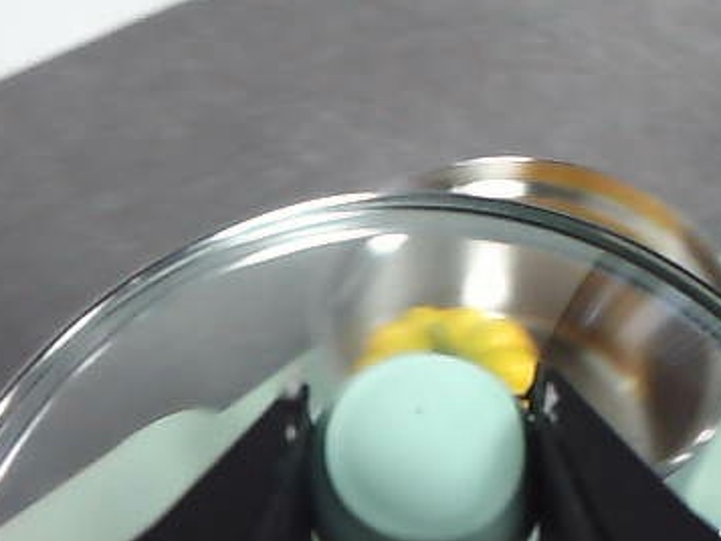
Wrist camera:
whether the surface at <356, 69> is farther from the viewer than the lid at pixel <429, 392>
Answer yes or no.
Yes

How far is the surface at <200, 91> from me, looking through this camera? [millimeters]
I'd estimate 654 millimeters.

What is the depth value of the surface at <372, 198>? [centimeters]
19.5 centimeters.

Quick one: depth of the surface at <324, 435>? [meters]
I'd estimate 0.116 meters.

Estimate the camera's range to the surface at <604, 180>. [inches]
It's roughly 15.0 inches from the lens.

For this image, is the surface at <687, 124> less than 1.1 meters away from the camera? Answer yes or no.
Yes

